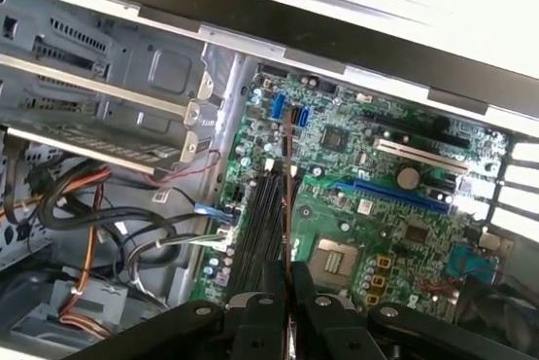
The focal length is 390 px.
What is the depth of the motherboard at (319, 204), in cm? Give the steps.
Physical size: about 23.8 cm
Endpoints: (225, 179), (477, 248)
Apparent size = sqrt((477 - 225)^2 + (248 - 179)^2) = 261 px
Depth = focal length * physical size / apparent size = 390 * 23.8 / 261 = 35.6 cm
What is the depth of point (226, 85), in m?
0.35
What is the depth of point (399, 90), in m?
0.20
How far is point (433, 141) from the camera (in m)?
0.34
